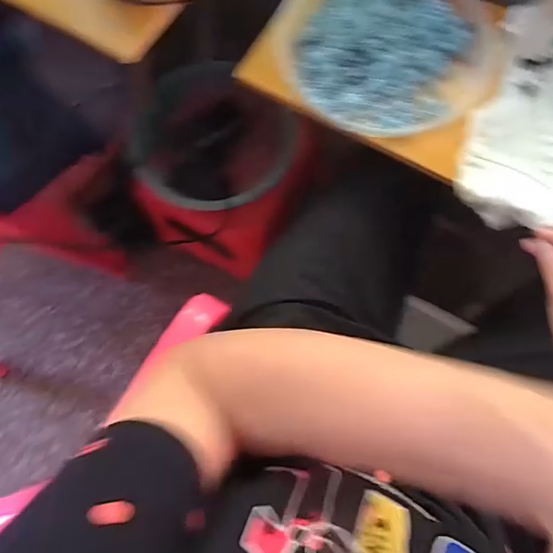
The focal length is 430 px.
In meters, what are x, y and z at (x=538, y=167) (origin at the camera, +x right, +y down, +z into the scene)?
(0.288, -0.121, 0.433)

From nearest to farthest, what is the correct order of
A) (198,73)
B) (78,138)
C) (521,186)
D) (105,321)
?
(521,186), (78,138), (198,73), (105,321)

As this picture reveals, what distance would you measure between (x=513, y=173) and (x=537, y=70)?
0.14 metres

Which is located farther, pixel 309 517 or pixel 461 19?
pixel 461 19

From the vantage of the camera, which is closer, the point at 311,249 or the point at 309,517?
the point at 309,517

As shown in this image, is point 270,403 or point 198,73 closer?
point 270,403

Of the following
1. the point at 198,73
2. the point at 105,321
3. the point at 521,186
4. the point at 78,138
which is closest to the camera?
the point at 521,186

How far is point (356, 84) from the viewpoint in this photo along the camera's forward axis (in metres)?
0.46

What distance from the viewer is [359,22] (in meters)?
0.46

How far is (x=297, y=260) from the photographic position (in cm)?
48.3

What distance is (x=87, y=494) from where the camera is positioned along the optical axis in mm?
207

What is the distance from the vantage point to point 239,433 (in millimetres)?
263

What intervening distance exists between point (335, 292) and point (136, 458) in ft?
0.97

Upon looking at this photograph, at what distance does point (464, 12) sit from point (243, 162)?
37.9 centimetres

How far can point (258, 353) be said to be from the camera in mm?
272

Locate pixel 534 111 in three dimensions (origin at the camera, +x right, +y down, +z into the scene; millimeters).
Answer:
(294, -188, 443)

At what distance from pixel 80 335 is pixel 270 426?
32.46 inches

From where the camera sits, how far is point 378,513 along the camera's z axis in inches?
10.35

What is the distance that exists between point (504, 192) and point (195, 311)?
342 millimetres

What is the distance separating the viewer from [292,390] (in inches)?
10.18

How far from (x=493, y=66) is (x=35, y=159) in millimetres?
587

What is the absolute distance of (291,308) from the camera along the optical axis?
46.5 centimetres

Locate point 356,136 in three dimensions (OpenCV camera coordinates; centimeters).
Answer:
(8.9, -15.5, 45.4)
